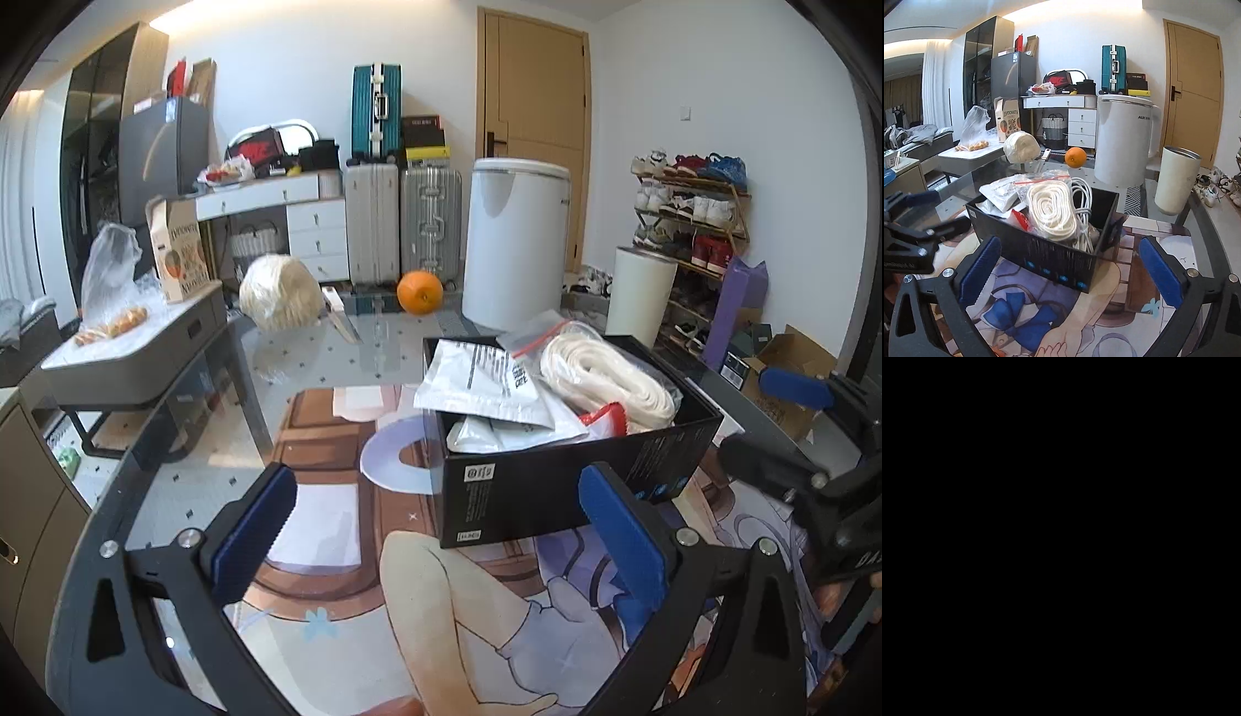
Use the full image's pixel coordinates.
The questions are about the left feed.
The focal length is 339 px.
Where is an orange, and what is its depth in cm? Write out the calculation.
Location: (420, 291)
Opposite edges: (396, 292), (444, 292)
Apparent size = 444 − 396 = 48 px
Physical size ≈ 6.5 cm
Distance from the camera = focal length × physical size ÷ apparent size = 339 × 6.5 ÷ 48 = 45.9 cm
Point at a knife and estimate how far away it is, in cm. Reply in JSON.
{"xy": [343, 319], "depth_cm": 45.9}
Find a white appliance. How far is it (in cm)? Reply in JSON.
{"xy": [516, 242], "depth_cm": 39.2}
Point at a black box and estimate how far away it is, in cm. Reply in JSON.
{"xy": [551, 485], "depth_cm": 15.1}
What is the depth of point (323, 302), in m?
0.481
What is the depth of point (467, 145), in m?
1.981
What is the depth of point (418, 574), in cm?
15.5
